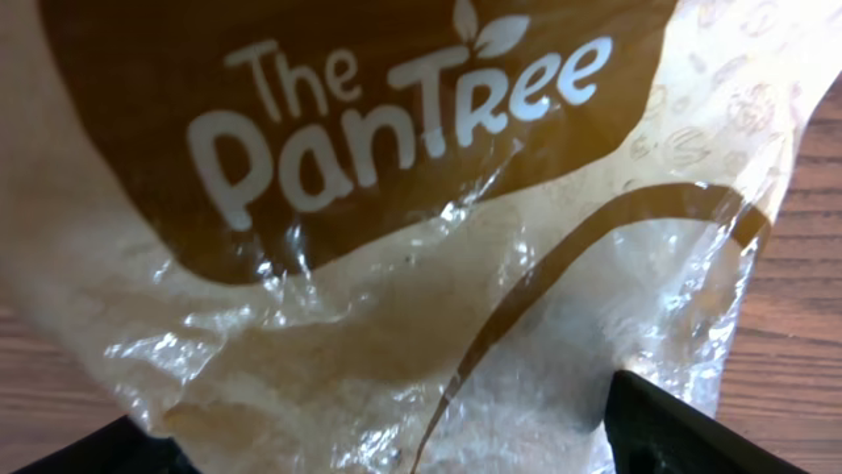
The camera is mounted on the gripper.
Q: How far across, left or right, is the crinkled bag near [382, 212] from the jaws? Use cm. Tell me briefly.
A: Something like 0.6 cm left.
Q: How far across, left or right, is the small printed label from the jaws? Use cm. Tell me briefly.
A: Something like 0.9 cm left.
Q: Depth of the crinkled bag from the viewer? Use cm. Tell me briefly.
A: Somewhere near 7.9 cm.
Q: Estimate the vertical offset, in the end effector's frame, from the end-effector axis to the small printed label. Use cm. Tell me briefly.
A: Just 6.0 cm up.
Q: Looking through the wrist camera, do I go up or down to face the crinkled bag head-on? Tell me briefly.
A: Up, in its own frame.
